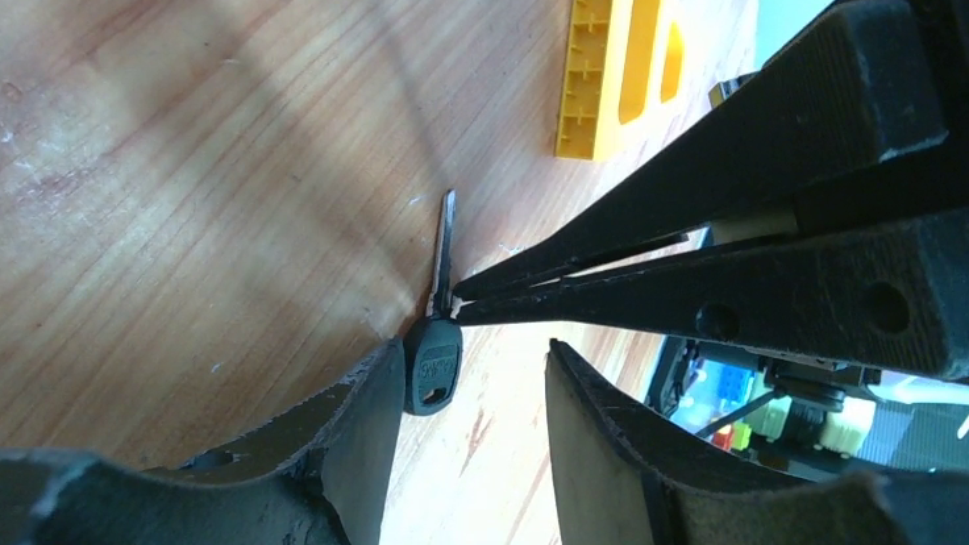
Is the black-headed metal key at pixel x=432, y=340 sitting left or right of the fingertips? Tell me briefly.
From what I can see, left.
Where along the depth axis is the black-headed metal key at pixel x=432, y=340, counting from the camera in millimeters? Answer in a sentence.
It's about 158 millimeters away.
